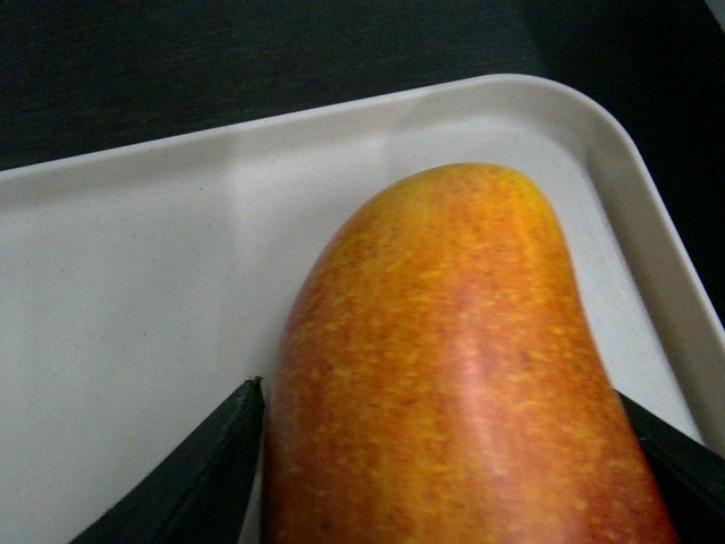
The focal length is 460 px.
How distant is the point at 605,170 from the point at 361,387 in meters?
0.093

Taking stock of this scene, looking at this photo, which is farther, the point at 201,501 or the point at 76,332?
the point at 76,332

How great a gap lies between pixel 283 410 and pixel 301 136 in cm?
7.9

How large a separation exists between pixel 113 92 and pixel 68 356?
0.278 feet

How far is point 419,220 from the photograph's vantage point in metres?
0.073

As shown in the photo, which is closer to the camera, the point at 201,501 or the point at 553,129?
the point at 201,501

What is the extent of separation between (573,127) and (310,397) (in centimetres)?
10.0

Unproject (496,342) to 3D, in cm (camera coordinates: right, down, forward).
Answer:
(1.7, 0.8, 6.1)

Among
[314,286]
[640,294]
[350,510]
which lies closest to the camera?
[350,510]

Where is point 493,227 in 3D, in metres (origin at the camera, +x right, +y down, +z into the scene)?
(0.019, -0.009, 0.072)

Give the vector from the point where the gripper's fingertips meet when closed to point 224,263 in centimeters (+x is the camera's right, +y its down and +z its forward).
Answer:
(-4.8, -2.8, 2.1)

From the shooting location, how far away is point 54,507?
10.5 centimetres

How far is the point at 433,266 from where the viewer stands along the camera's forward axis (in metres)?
0.067

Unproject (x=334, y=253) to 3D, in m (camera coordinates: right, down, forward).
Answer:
(-0.007, -0.005, 0.081)

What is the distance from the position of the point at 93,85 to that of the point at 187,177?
54 mm

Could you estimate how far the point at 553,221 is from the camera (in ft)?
0.272

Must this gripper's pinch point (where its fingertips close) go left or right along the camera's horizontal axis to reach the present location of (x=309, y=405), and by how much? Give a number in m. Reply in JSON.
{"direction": "left", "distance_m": 0.018}

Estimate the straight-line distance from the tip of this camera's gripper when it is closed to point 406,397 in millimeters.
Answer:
42

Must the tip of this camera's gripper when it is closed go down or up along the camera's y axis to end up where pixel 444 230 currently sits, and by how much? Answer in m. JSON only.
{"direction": "up", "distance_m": 0.031}

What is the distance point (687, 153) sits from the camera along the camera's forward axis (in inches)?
5.03

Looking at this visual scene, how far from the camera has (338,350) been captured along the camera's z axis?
0.216 ft

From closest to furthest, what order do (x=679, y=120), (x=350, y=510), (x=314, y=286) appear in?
(x=350, y=510), (x=314, y=286), (x=679, y=120)

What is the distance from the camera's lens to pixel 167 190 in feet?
0.419

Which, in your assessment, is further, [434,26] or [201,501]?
[434,26]

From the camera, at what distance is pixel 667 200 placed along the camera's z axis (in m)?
0.123

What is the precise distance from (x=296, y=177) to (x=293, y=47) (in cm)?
5.1

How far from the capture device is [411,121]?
4.93 inches
